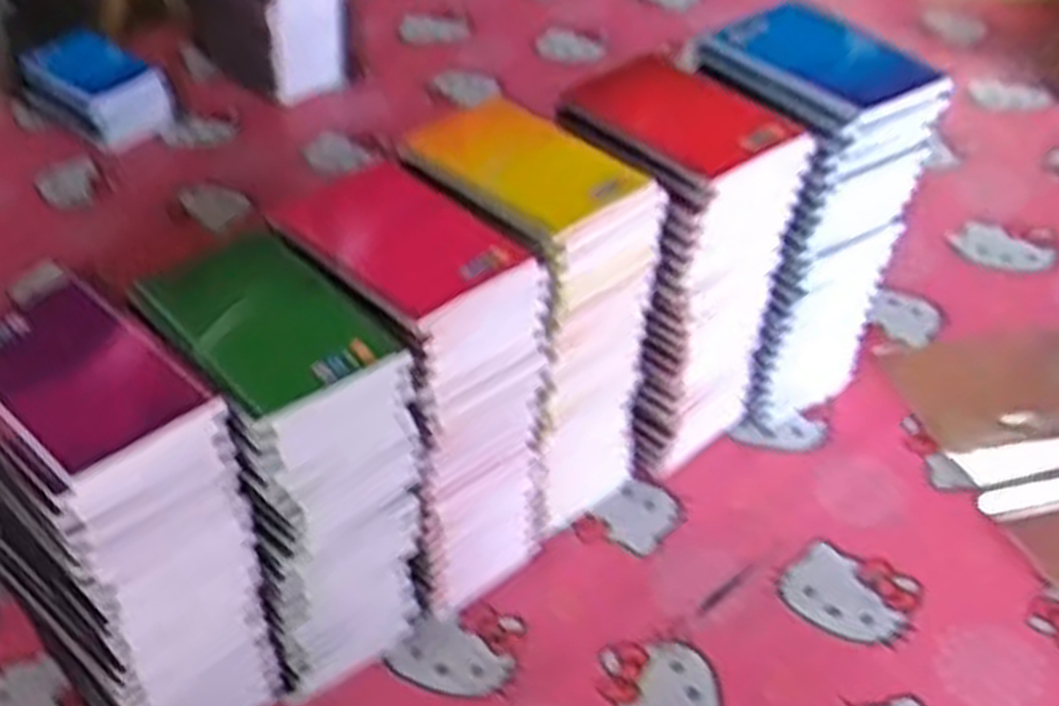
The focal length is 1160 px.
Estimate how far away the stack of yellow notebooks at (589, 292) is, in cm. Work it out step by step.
Edge pixels: (481, 100), (624, 486)
Actual size: about 26.1 cm
Apparent size = sqrt((624 - 481)^2 + (486 - 100)^2) = 412 px
Distance from the camera = focal length * actual size / apparent size = 1160 * 26.1 / 412 = 73.5 cm
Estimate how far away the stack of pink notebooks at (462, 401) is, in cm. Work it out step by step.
Edge pixels: (373, 163), (531, 559)
Actual size: about 25.8 cm
Apparent size = sqrt((531 - 373)^2 + (559 - 163)^2) = 426 px
Distance from the camera = focal length * actual size / apparent size = 1160 * 25.8 / 426 = 70.3 cm
